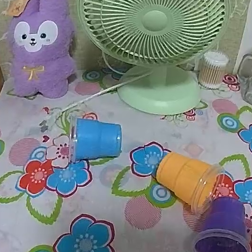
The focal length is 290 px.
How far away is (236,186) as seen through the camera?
447 millimetres

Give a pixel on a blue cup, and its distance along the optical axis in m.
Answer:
(96, 138), 0.449 m

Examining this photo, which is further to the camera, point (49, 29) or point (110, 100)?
point (110, 100)

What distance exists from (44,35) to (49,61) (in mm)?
54

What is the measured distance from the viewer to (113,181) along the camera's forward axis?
452 mm

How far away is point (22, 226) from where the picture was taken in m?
0.389

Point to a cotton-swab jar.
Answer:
(212, 69)

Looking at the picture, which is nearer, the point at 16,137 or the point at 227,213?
the point at 227,213

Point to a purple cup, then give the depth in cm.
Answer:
(221, 231), 31.1 cm

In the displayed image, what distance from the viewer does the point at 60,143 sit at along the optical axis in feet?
1.682

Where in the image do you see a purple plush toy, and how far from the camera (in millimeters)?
(39,46), 547 millimeters

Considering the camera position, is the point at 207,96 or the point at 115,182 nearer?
the point at 115,182

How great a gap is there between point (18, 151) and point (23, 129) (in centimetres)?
5.8

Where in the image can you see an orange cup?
(186, 176)

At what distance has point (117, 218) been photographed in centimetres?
40.1

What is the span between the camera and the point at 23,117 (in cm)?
57.1

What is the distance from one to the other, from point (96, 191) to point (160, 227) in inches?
4.46

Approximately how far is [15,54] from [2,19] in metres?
0.106

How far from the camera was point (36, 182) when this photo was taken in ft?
1.478

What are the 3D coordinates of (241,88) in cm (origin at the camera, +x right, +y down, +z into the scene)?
(26.4, -10.0, 64.4)

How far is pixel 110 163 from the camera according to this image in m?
0.480

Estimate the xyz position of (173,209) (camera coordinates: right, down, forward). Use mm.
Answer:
(71, 121, 414)

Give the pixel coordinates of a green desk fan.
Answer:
(155,27)
